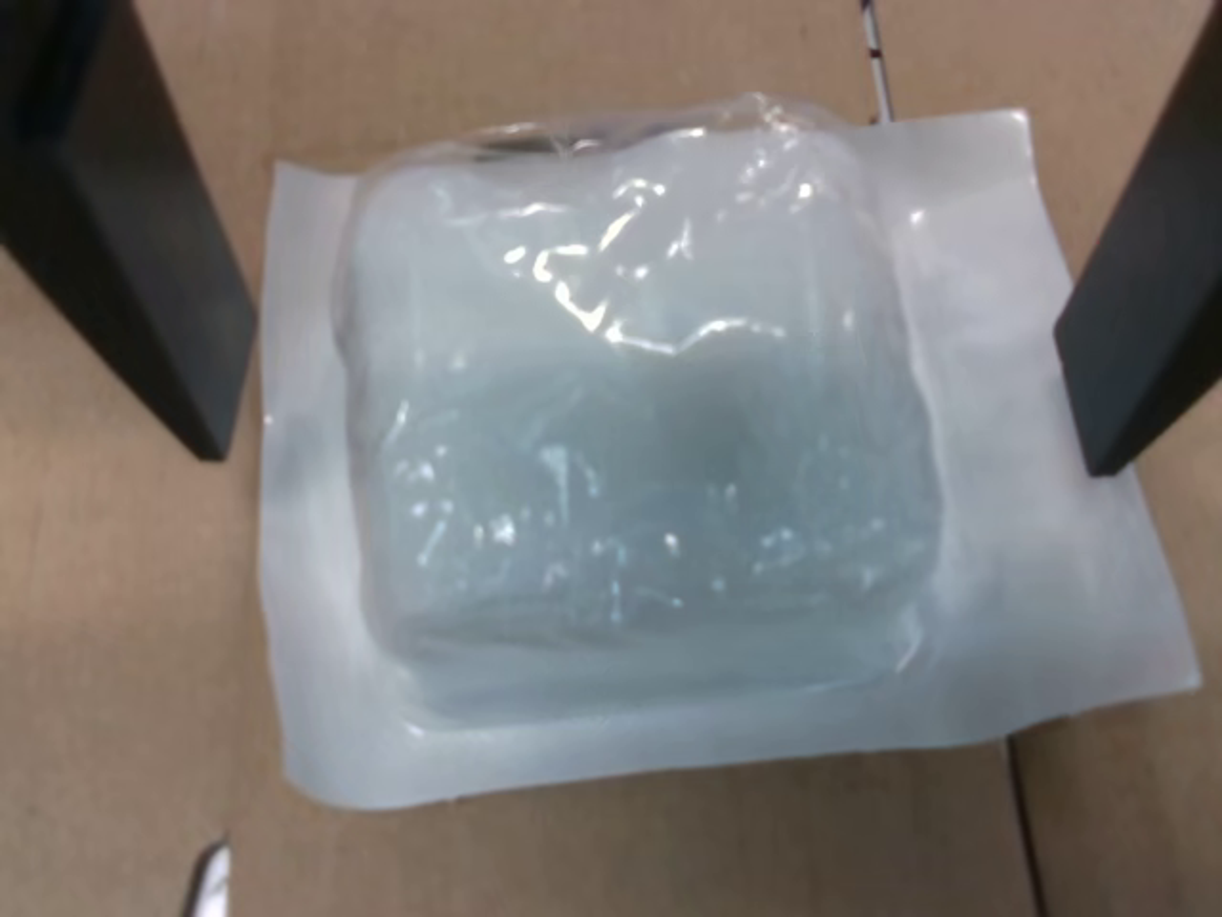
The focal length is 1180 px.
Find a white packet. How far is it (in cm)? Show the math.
Pixel: (974, 591)
Opposite edges: (263, 497), (1062, 392)
Apparent size = √((1062 - 263)² + (497 - 392)²) = 806 px
Physical size ≈ 8.6 cm
Distance from the camera = focal length × physical size / apparent size = 1180 × 8.6 / 806 = 12.6 cm
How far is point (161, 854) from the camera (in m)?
0.114
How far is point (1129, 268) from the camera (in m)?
0.106
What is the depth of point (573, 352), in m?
0.102
